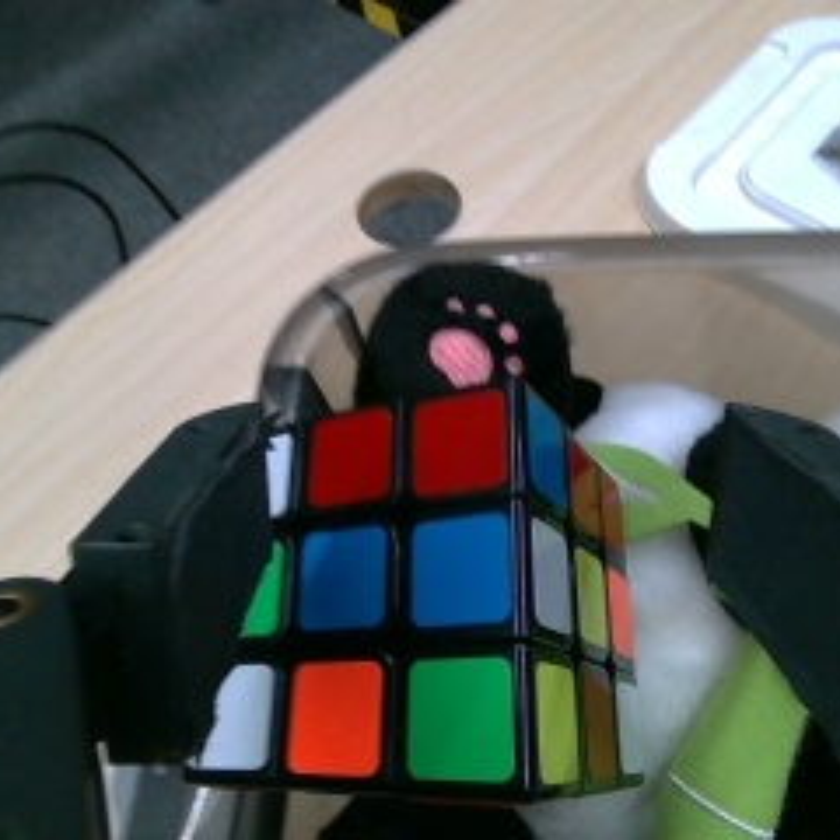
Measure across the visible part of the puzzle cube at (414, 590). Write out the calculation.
Physical size ≈ 5.1 cm
Edges: (414, 404), (414, 792)
Size in pixels = 792 − 404 = 388 px
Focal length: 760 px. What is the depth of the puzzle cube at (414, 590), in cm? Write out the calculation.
Depth = focal length × physical size / size in pixels = 760 × 5.1 / 388 = 10.0 cm
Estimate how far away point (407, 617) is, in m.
0.094
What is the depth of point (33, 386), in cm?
33.3
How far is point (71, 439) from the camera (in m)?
0.318
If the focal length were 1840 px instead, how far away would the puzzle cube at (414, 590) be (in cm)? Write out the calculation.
Depth = focal length × physical size / size in pixels = 1840 × 5.1 / 388 = 24.2 cm
